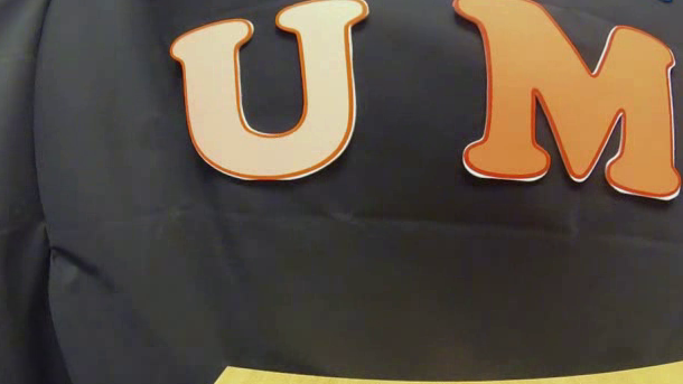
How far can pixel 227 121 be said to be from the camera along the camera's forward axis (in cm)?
58.9

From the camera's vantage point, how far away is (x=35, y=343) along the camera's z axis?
43.5 centimetres

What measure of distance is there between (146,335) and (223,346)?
0.541 ft

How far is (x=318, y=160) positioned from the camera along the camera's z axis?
1.800 ft

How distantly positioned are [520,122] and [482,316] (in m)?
0.34

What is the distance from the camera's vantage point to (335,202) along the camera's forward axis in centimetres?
54.6

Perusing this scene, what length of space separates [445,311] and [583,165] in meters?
0.34

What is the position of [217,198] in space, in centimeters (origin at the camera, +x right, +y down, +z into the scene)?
(-21.3, 0.7, 59.6)

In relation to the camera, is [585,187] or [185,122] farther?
[185,122]

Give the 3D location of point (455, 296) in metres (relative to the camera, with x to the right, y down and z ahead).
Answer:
(0.178, 0.173, 0.508)

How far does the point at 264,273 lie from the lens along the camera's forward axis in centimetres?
58.2

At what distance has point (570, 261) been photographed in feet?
1.50

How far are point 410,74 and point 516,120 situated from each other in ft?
0.55

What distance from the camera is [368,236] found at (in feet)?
1.76

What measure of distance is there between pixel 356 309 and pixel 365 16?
532mm

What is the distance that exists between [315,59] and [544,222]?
0.43 meters

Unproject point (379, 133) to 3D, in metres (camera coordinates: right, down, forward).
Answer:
(0.055, -0.099, 0.522)

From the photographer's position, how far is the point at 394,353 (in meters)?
0.54

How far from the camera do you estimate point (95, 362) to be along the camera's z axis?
0.52 meters
